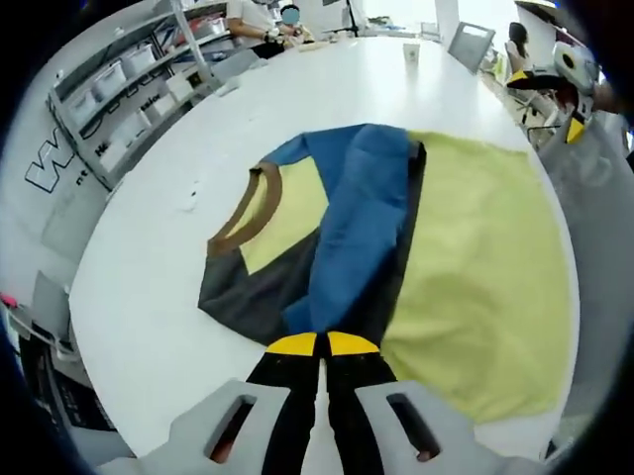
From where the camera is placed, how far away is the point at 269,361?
0.076 m

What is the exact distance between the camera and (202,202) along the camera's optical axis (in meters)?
0.286

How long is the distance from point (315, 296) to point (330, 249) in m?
0.044

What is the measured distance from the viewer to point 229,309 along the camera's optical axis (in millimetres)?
176

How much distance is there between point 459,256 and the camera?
0.538 ft

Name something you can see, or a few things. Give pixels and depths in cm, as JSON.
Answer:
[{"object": "garment", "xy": [357, 237], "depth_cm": 17.4}]

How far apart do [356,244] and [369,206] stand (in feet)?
0.153

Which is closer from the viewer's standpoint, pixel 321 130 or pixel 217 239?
pixel 217 239

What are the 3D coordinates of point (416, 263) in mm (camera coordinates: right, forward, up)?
(84, 172, -23)

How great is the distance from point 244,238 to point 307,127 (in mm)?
230

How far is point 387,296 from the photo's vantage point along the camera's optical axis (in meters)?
0.158

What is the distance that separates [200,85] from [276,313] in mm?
2596

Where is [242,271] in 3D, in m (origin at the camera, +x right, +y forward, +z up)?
(-0.079, 0.200, -0.034)

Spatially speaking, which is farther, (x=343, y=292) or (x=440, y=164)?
(x=440, y=164)

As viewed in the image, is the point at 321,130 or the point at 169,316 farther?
the point at 321,130

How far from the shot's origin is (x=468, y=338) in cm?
12.7

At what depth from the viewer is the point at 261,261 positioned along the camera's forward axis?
20.4 centimetres

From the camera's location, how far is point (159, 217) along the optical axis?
302 millimetres
